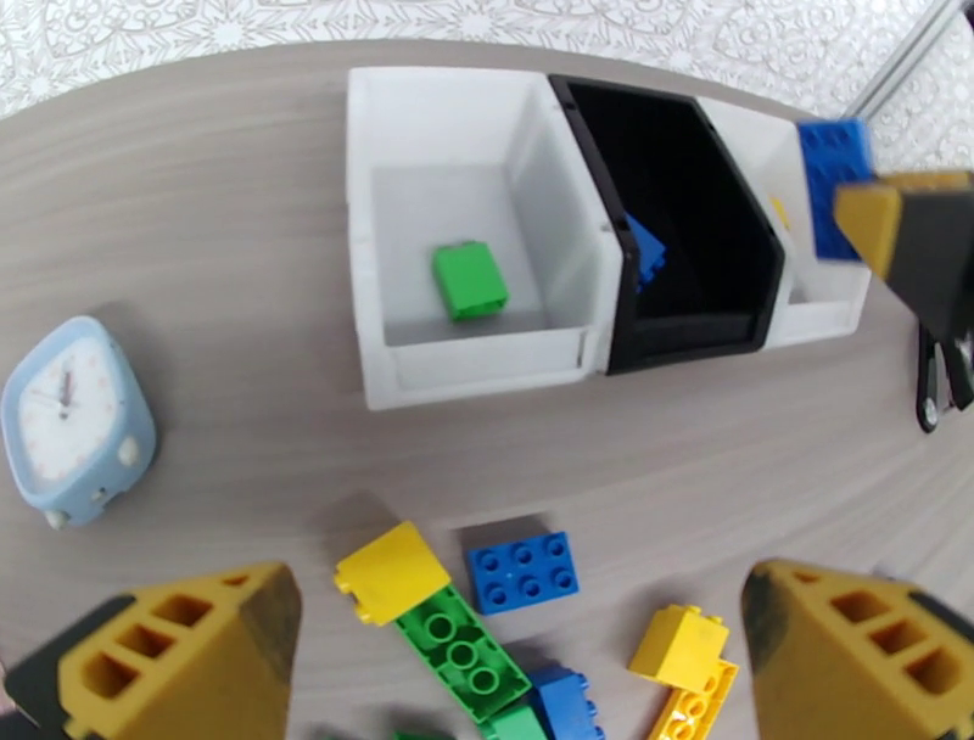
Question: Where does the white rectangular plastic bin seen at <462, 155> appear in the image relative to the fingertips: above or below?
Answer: Above.

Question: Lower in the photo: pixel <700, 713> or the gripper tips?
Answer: Pixel <700, 713>.

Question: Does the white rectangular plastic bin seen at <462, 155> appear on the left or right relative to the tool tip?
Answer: left

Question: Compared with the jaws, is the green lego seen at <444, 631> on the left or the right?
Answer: left

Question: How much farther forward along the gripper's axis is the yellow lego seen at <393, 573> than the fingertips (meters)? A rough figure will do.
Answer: 0.07

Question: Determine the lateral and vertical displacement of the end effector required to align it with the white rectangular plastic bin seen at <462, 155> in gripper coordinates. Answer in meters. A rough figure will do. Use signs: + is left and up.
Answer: +0.03, +0.05

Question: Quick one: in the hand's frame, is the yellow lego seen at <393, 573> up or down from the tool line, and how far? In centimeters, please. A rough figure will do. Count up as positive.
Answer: -8

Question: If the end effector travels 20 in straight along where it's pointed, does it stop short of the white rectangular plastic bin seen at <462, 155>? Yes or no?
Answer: No.

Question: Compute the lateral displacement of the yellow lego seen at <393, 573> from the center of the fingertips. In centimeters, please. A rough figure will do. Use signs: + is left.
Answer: +5

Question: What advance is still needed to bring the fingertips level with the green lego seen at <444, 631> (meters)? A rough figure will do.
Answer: 0.06

